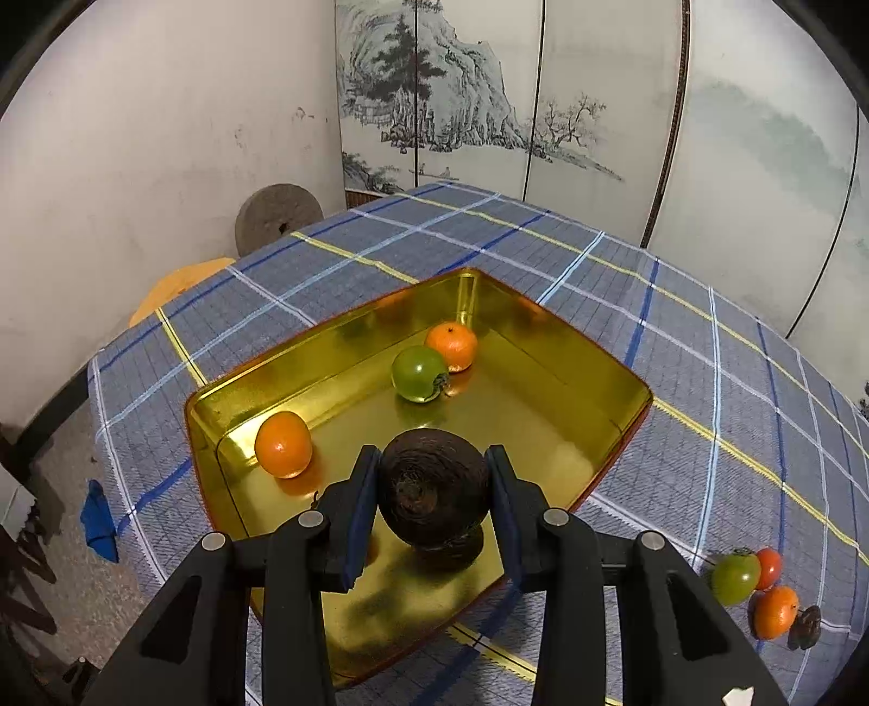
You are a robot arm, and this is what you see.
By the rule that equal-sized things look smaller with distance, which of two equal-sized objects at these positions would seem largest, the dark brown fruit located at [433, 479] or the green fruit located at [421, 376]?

The dark brown fruit

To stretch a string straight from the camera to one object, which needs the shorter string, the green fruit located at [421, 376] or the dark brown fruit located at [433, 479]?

The dark brown fruit

